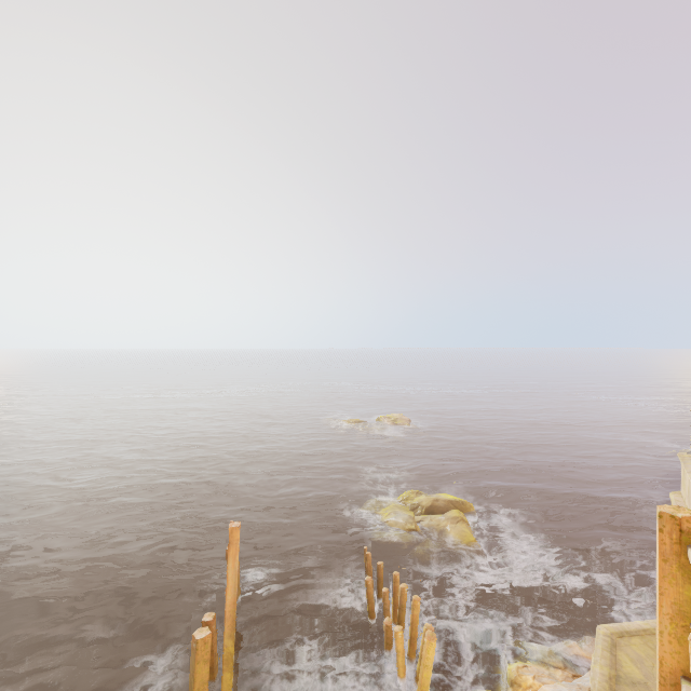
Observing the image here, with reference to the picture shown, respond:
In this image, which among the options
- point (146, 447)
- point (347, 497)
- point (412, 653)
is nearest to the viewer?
point (412, 653)

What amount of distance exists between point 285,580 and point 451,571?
26.7 feet

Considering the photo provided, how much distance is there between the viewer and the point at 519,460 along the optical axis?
33875 mm

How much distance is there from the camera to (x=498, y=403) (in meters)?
67.4

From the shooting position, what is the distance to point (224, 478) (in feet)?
95.9

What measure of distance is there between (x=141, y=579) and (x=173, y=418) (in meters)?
40.5

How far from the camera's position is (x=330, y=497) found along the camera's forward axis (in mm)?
25688

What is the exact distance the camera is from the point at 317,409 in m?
60.7

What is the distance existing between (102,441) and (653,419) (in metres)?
76.7

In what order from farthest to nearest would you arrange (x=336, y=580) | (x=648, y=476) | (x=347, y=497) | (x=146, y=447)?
(x=146, y=447)
(x=648, y=476)
(x=347, y=497)
(x=336, y=580)

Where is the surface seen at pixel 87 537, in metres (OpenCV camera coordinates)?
(-15.15, 11.28, 20.33)

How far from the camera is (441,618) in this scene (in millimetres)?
14289

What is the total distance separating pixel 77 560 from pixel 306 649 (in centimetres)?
1365

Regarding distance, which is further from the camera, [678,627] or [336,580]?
[336,580]

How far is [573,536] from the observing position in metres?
20.4

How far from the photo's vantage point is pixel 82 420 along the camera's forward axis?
51.9 meters

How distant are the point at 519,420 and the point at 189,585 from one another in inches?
1929

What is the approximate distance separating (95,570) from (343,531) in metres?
12.9

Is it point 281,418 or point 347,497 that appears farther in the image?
point 281,418

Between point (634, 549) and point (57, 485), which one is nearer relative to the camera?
point (634, 549)

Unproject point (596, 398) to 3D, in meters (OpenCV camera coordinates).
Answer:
(52.95, 11.27, 72.88)

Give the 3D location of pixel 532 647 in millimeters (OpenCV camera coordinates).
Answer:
(6519, 10502, 12023)

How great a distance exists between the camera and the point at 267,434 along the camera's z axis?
43750mm
